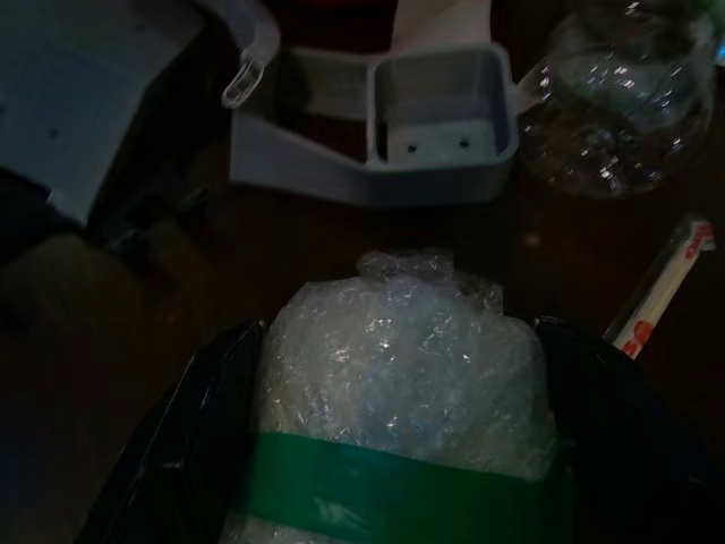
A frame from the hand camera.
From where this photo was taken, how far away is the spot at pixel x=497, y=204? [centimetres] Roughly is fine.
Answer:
17 cm.
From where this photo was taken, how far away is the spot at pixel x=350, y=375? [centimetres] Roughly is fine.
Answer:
9 cm.
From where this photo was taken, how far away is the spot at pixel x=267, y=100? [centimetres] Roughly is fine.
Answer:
14 cm.
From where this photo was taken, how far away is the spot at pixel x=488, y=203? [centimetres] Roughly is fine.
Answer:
17 cm.
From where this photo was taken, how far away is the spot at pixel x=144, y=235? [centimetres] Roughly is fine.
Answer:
14 cm.
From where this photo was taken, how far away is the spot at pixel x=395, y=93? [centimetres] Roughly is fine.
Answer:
16 cm.
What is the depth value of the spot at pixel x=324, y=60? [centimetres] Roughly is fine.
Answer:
The camera is 15 cm from the spot at pixel x=324, y=60.
